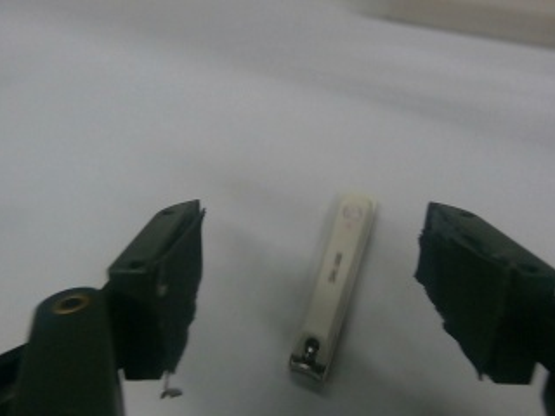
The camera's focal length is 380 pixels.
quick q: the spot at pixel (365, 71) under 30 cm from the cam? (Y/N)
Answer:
Y
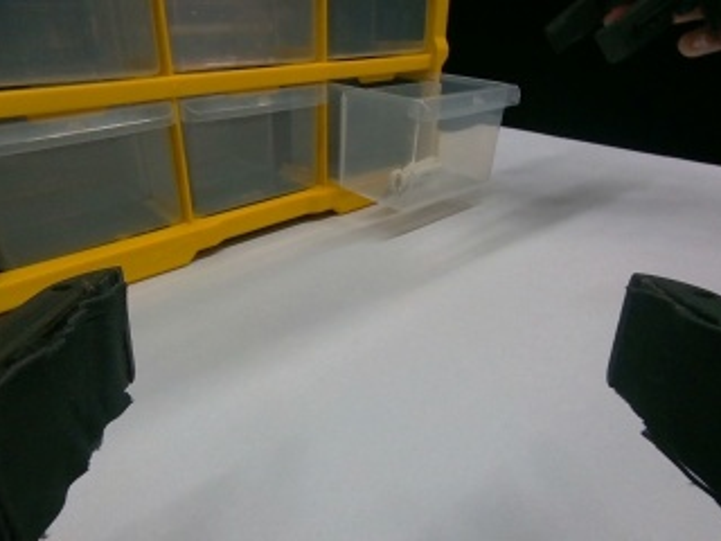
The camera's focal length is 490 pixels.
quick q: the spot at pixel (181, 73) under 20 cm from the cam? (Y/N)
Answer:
N
